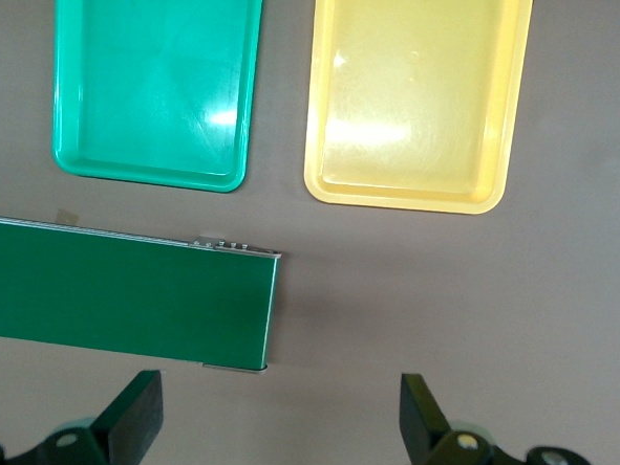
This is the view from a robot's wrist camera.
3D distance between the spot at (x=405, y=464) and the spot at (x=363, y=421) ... 101 mm.
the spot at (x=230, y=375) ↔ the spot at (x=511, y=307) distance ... 423 mm.
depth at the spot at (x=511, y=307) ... 582 mm.
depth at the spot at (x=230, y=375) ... 600 mm.
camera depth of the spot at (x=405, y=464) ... 622 mm.
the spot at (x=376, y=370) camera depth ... 598 mm.
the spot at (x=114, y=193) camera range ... 560 mm.
